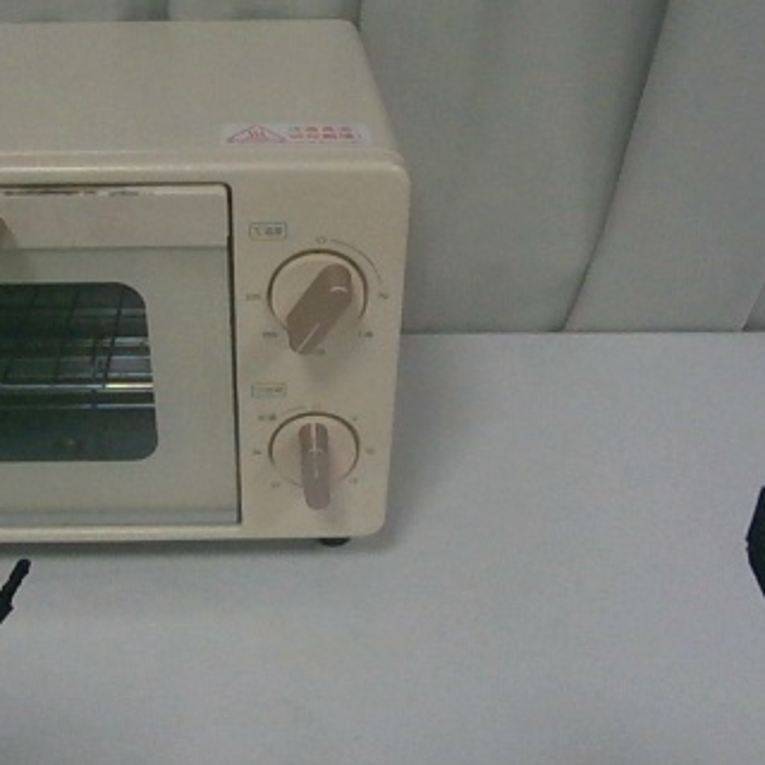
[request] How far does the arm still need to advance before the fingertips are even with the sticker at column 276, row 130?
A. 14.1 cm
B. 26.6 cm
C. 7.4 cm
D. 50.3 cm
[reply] B
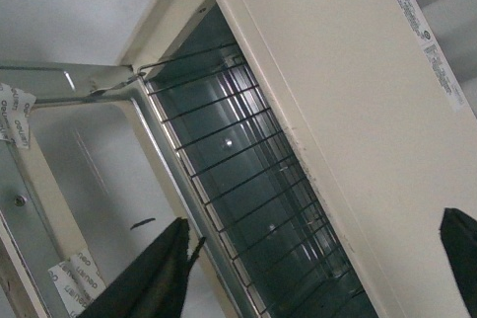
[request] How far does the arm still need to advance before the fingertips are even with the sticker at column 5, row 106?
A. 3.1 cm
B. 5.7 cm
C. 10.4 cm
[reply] C
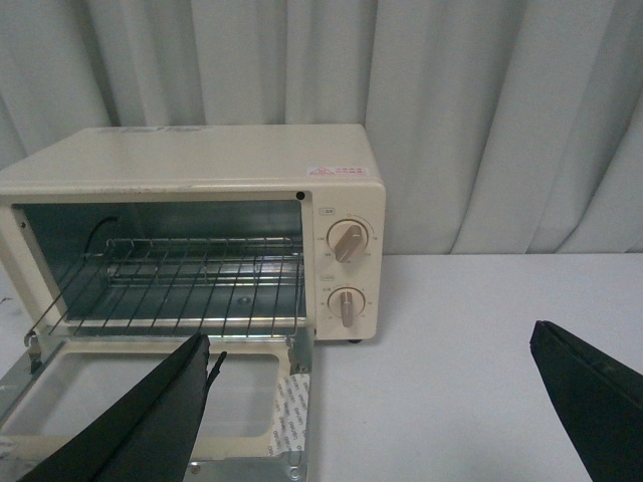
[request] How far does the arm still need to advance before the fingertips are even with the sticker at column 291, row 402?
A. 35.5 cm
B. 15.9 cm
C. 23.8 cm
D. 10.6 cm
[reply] B
